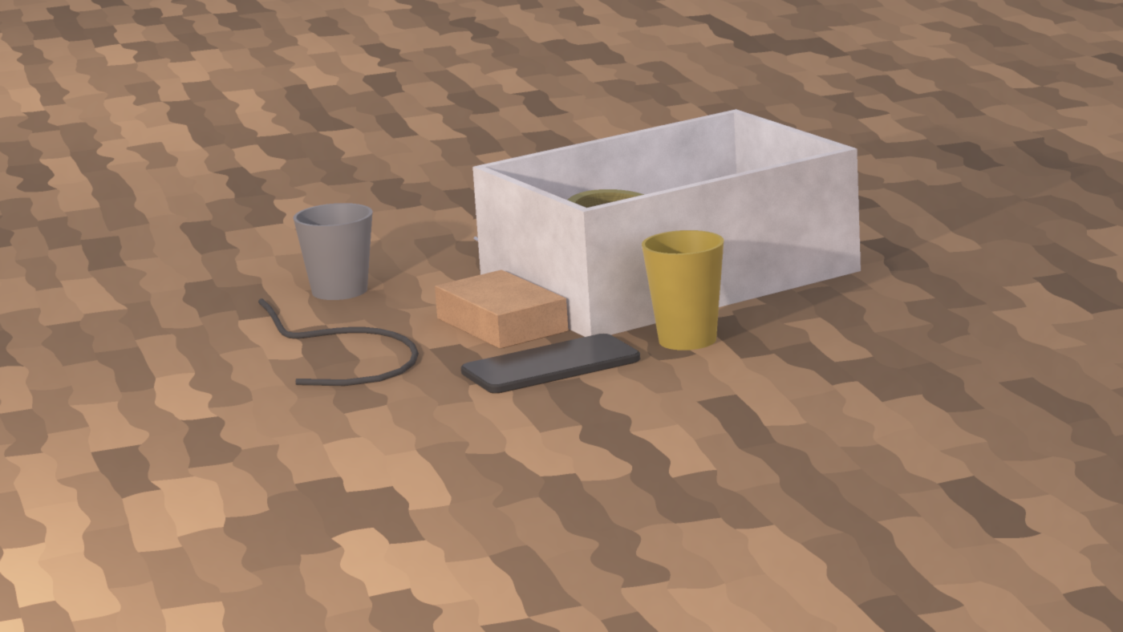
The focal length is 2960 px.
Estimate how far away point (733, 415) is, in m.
2.46
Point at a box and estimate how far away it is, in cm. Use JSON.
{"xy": [501, 309], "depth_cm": 265.7}
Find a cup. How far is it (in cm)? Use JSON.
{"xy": [684, 286], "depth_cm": 259.3}
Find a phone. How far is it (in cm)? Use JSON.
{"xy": [549, 362], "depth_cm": 258.5}
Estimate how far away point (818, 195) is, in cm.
275.6
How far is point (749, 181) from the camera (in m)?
2.71
